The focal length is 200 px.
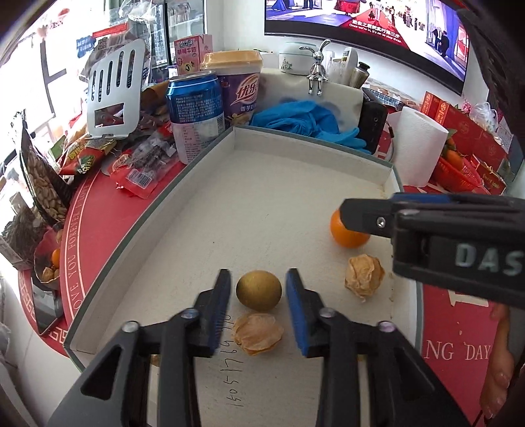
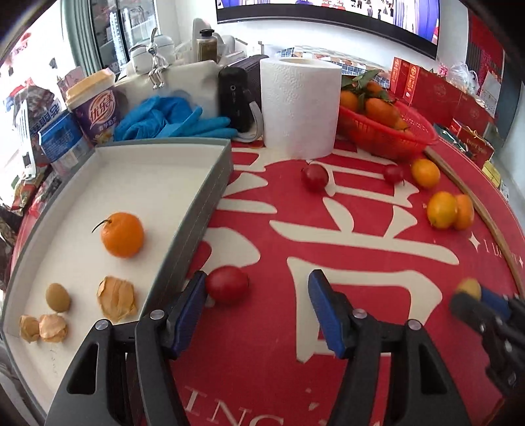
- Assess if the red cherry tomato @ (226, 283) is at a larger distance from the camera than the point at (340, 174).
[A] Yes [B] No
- B
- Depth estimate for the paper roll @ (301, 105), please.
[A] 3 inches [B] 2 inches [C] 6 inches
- C
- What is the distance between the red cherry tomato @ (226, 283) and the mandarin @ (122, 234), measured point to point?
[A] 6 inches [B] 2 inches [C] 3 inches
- C
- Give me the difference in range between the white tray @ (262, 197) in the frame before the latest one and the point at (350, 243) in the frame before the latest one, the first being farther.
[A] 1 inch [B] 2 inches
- B
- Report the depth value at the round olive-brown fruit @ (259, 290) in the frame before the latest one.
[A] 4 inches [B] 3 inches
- A
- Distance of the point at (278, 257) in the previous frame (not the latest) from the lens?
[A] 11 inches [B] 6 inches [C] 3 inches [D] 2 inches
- B
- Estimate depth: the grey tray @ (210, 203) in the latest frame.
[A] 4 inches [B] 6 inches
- B
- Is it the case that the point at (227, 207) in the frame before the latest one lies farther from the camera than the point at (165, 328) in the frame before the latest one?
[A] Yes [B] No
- A
